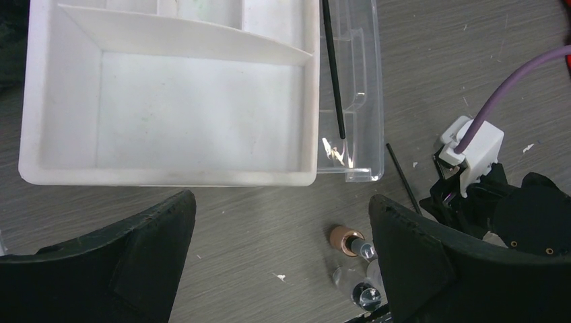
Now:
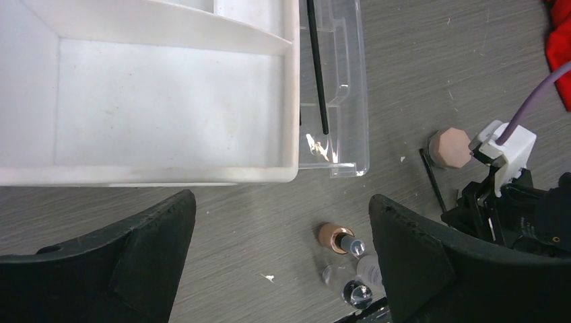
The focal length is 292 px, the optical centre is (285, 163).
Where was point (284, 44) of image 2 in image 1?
[305, 55]
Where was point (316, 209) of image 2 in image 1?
[329, 211]
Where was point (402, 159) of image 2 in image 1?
[415, 164]
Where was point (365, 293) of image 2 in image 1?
[374, 295]
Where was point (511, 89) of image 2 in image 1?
[527, 97]
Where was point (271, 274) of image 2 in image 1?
[282, 273]
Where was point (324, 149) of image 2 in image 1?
[340, 154]
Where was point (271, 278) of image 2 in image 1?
[283, 278]
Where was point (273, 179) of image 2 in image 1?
[293, 184]
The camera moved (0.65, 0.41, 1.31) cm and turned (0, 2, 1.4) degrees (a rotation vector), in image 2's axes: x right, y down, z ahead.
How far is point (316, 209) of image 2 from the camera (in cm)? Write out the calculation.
Match in image 1: (329, 211)
Lens distortion: small
Without the rotation = (329, 211) rotated by (0, -2, -1.4) degrees = (320, 210)
Shift in x = 320 − 316 = 4 px, too small to triangulate
Depth by eye ≈ 43.7 cm
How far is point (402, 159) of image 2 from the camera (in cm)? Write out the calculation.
Match in image 1: (415, 164)
Lens distortion: small
Without the rotation = (415, 164) rotated by (0, -2, -1.4) degrees = (403, 161)
Shift in y = 161 − 159 = 2 px, too small to triangulate
Depth by eye ≈ 47.6 cm
